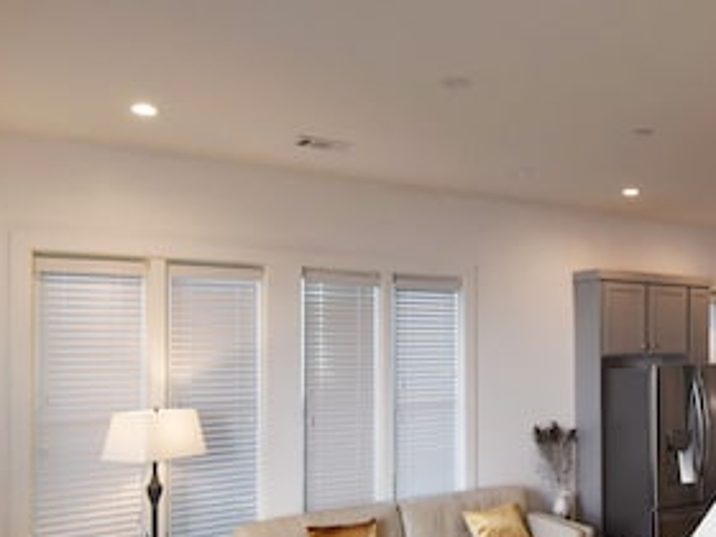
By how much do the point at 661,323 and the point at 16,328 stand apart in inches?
163

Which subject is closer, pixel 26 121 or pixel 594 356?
pixel 26 121

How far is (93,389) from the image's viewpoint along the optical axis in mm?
4112

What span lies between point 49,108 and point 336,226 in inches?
64.2

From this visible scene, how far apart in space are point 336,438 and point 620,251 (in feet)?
8.98

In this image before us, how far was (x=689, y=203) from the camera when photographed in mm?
4962

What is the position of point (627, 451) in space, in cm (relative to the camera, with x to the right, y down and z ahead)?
(195, 132, 470)

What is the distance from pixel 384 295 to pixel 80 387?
1.80 metres

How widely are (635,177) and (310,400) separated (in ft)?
8.22

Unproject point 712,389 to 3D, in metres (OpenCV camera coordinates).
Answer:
(2.64, 0.90, 4.77)

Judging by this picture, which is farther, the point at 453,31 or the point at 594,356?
the point at 594,356

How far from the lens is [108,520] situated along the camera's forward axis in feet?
13.3

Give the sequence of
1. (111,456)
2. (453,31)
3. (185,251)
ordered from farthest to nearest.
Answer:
(185,251), (111,456), (453,31)

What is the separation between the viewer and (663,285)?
16.8 feet

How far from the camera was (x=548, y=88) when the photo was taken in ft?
9.67

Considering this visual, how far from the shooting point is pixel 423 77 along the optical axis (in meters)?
2.94

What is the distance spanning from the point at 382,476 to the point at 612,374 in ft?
6.08

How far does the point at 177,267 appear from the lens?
429cm

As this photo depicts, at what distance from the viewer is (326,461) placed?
4483 millimetres

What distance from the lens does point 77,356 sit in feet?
13.5

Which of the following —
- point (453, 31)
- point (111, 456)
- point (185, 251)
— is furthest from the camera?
point (185, 251)

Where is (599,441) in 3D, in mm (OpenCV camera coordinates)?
(1791, 1284, 4881)

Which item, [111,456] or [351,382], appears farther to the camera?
[351,382]
